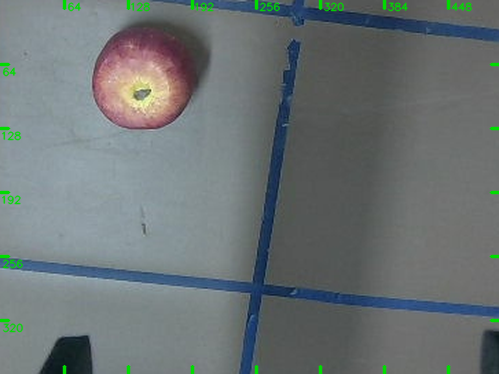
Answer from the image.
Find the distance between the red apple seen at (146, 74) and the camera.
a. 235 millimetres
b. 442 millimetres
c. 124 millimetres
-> b
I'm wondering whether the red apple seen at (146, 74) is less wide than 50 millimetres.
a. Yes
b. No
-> b
